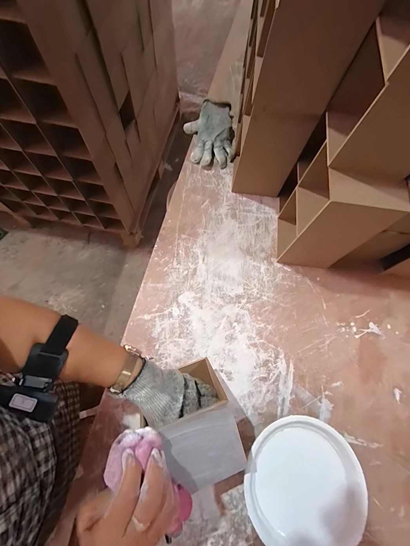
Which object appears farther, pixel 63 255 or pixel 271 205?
pixel 63 255

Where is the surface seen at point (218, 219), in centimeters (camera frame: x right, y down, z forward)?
(3.0, -12.0, 56.6)

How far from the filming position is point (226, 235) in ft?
1.817

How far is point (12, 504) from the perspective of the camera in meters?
0.211

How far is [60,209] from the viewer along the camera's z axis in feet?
3.643

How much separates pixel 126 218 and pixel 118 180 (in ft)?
0.617

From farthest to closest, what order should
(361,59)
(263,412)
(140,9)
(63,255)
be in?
(63,255), (140,9), (263,412), (361,59)

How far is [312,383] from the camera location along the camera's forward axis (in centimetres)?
46.3

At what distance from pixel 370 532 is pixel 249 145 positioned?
26.34 inches

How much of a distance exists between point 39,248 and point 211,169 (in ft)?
3.700

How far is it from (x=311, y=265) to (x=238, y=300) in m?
0.171

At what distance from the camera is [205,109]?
0.632 m

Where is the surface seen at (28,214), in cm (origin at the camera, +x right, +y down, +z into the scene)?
(-85.9, -28.6, 122.5)

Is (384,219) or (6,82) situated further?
(6,82)

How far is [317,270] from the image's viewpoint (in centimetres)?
53.8

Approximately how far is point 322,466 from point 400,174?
432 millimetres

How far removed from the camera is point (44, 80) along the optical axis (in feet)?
1.907

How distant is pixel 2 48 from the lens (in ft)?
1.905

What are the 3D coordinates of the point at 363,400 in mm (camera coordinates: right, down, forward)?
(286, 230, 456)

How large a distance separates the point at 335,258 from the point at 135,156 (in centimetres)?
94.2

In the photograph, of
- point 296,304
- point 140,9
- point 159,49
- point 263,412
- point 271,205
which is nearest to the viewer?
point 263,412

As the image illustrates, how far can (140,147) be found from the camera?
1113 mm

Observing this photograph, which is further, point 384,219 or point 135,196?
point 135,196
